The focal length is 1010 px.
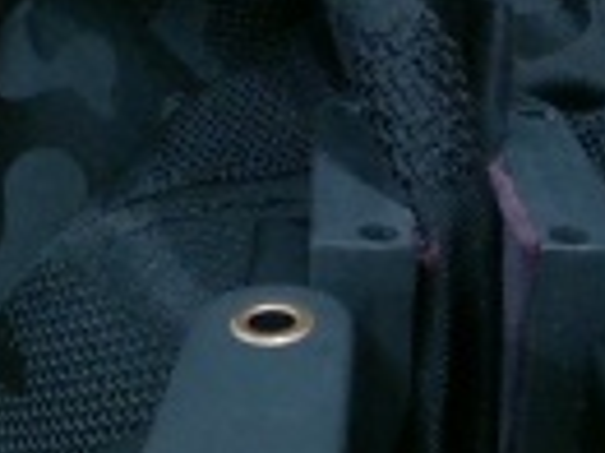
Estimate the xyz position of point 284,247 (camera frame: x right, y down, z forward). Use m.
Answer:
(-0.002, 0.002, 0.089)

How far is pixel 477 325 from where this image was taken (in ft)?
0.276

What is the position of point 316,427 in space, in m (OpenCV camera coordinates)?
(0.001, 0.012, 0.061)

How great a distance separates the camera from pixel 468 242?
8.5cm

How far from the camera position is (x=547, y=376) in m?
0.077

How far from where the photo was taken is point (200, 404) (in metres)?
0.064

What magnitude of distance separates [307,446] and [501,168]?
38 mm

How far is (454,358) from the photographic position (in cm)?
8.4

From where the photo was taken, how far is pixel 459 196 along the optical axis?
0.281 ft

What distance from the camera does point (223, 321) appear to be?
72mm

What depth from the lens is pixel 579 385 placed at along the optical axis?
3.04 inches

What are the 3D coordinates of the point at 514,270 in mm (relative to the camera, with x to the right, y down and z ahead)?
(17, 3, 78)

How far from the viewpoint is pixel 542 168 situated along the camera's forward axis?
87 millimetres
